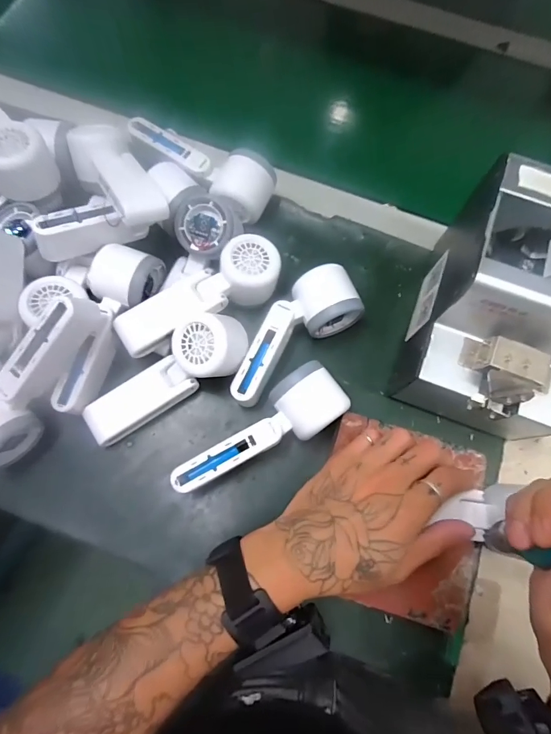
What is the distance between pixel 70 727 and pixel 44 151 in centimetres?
44.9

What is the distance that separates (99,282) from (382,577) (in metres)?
0.343

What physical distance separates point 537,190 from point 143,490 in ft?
1.329

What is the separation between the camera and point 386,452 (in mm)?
304

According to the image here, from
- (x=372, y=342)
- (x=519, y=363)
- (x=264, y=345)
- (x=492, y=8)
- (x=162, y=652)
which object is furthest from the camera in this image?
(x=492, y=8)

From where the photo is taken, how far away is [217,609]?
271 millimetres

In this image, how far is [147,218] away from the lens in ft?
1.321

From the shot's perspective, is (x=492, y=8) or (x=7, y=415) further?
(x=492, y=8)

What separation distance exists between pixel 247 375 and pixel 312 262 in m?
0.157

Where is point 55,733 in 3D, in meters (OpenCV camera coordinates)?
(-0.136, 0.227, 0.250)

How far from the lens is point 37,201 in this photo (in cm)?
39.2

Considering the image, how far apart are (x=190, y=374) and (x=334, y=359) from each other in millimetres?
144

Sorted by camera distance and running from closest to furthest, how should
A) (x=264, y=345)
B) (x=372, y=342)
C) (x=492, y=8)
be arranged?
(x=264, y=345) → (x=372, y=342) → (x=492, y=8)

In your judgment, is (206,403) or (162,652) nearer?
(162,652)

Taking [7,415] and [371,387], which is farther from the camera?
[371,387]

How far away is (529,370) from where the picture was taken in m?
0.306

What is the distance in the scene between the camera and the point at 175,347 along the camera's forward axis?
1.181 feet

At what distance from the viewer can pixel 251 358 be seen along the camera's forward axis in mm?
368

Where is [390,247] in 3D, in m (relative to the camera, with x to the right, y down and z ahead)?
(0.125, -0.130, 0.436)

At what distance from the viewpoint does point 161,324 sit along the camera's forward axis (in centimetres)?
36.9

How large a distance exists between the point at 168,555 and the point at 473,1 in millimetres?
946

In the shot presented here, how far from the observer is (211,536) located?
0.357 meters

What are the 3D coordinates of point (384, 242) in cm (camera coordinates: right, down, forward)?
(11.8, -13.6, 43.7)
